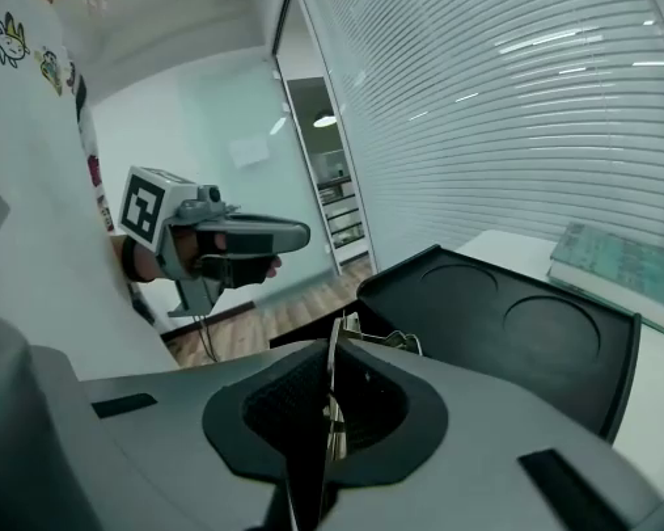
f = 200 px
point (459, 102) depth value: 32.5 cm.
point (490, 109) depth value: 27.2 cm.
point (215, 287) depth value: 19.1 cm.
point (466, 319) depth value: 14.8 cm.
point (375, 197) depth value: 84.6 cm.
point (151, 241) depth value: 13.7 cm.
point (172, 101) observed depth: 104.3 cm.
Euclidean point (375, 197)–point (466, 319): 78.6 cm.
